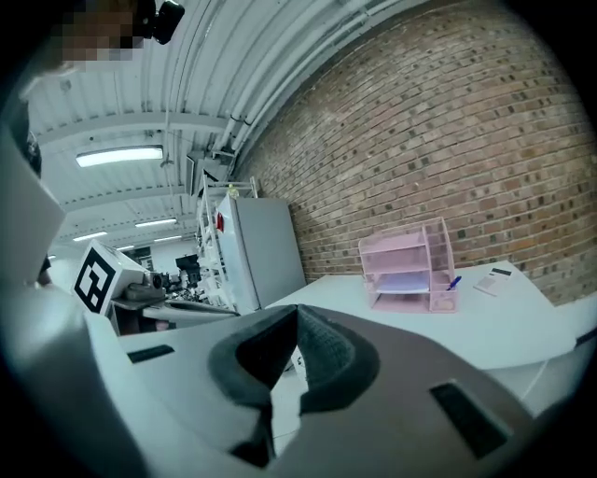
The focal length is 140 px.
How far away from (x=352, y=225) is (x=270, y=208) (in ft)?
2.147

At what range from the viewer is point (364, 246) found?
500mm

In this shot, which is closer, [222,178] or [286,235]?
[286,235]

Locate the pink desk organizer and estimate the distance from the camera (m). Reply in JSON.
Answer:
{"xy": [409, 265], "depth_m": 0.411}

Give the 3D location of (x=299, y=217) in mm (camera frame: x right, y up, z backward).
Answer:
(20, 173, -1281)

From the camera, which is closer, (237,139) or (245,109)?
(245,109)

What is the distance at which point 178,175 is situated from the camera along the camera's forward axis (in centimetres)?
213.5

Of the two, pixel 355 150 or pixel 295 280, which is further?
pixel 295 280

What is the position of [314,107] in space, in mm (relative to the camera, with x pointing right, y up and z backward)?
(143, 1074, -935)

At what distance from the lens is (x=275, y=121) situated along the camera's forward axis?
1.310 m

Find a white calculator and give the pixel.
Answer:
(492,277)

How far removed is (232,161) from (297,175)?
1335 mm

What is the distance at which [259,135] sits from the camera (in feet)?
5.136

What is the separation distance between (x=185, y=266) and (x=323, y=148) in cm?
630.5

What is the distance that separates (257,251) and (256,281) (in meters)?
0.214

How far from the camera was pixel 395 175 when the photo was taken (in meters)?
0.672

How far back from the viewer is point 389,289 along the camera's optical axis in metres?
0.434

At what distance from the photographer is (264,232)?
1062 millimetres

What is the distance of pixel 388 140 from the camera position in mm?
644
